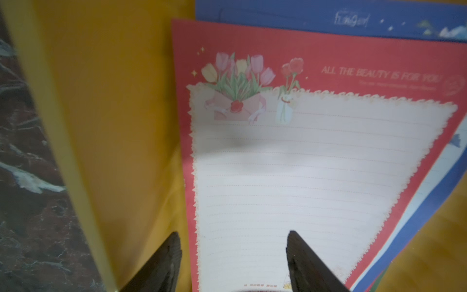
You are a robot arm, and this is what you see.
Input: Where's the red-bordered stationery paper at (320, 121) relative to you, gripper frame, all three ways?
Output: 5.5 centimetres right, 5.4 centimetres up and 3.7 centimetres forward, relative to the hand.
